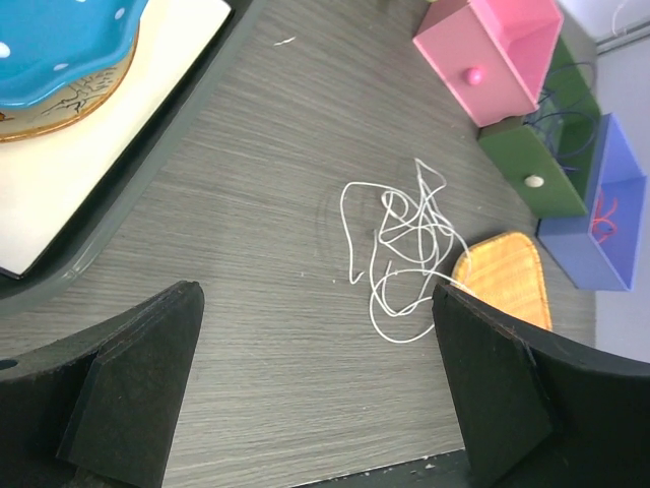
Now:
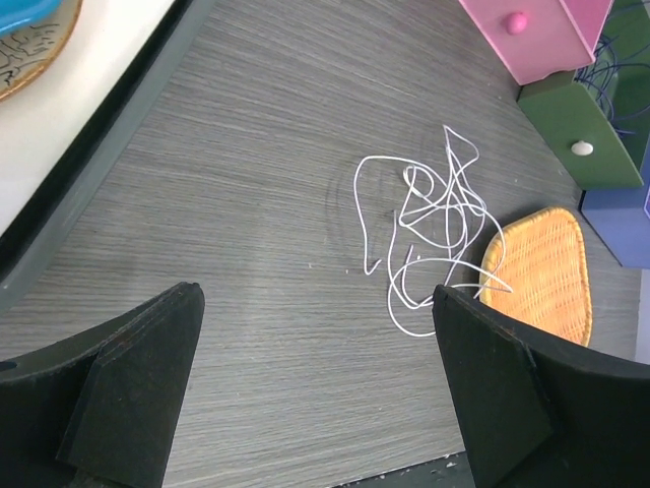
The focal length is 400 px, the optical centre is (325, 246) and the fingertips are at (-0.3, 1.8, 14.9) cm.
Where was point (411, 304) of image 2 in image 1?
[391, 312]
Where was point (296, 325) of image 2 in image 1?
[290, 327]
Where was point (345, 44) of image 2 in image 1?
[332, 89]
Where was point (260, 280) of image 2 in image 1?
[260, 284]
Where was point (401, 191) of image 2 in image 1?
[380, 213]
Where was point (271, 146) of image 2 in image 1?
[270, 171]
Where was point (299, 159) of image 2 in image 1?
[293, 182]
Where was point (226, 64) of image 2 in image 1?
[235, 102]
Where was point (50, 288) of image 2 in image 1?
[84, 283]
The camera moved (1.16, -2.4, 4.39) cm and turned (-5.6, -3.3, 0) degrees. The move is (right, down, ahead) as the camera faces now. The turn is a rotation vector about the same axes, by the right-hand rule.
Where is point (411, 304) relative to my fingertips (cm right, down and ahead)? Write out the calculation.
Same point in image 1: (391, 312)
Lens distortion: small
Corrected for the turn = (391, 312) rotated by (5.6, 3.3, 0) degrees = (414, 273)
Shift in y = 273 - 304 = -31 px
Pixels from centre = 273 - 246 = 27 px
Depth = (focal length × move down - pixels from centre × move ahead) / shift = (400 × (-2.4) - 27 × 4.39) / (-31) = (-960 - 118.53) / (-31) = -1078.53 / (-31) = 34.8 cm
Right of the camera = (x - centre x) × depth / focal length = (411 - 325) × 34.8 / 400 = 7.5 cm
Down from the camera = (y - centre y) × depth / focal length = (304 - 246) × 34.8 / 400 = 5.0 cm
From the fingertips = (right, down, depth) - fingertips = (7.5, 5.0, 34.8) - (-0.3, 1.8, 14.9) = (7.8, 3.2, 19.9) cm
Between the fingers? no
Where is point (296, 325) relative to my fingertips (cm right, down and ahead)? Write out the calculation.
Same point in image 1: (290, 327)
Lens distortion: small
Corrected for the turn = (290, 327) rotated by (5.6, 3.3, 0) degrees = (313, 287)
Shift in y = 287 - 325 = -38 px
Pixels from centre = 287 - 246 = 41 px
Depth = (focal length × move down - pixels from centre × move ahead) / shift = (400 × (-2.4) - 41 × 4.39) / (-38) = (-960 - 179.99) / (-38) = -1139.99 / (-38) = 30.0 cm
Right of the camera = (x - centre x) × depth / focal length = (296 - 325) × 30.0 / 400 = -2.2 cm
Down from the camera = (y - centre y) × depth / focal length = (325 - 246) × 30.0 / 400 = 5.9 cm
From the fingertips = (right, down, depth) - fingertips = (-2.2, 5.9, 30.0) - (-0.3, 1.8, 14.9) = (-1.9, 4.1, 15.1) cm
Between the fingers? no
